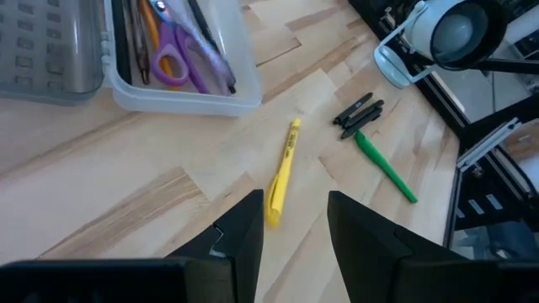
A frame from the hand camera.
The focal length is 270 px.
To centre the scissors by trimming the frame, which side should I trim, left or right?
right
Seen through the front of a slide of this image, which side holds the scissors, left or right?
left
